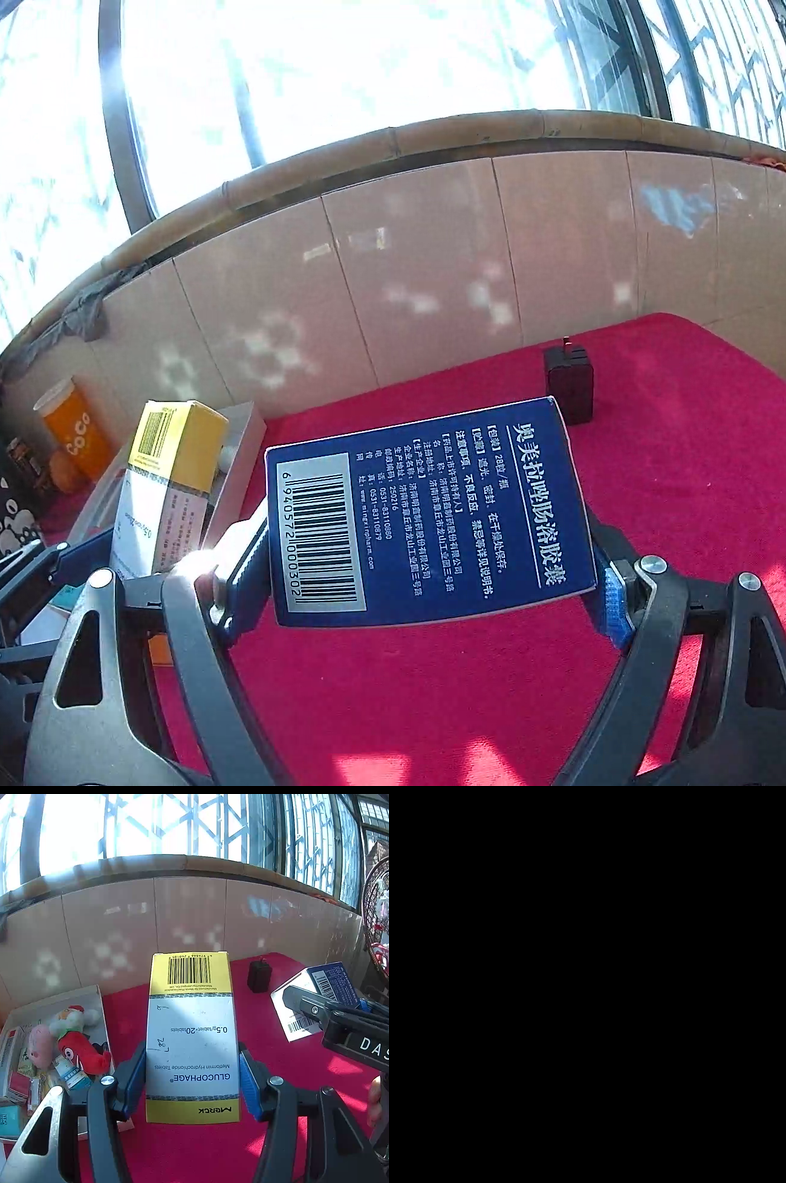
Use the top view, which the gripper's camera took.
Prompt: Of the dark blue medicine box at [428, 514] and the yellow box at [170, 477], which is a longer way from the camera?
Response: yellow box

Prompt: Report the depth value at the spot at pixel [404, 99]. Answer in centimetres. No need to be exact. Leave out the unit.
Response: 49

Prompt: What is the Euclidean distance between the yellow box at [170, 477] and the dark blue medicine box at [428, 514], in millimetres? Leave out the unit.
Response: 107

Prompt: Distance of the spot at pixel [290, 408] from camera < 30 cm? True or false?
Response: false

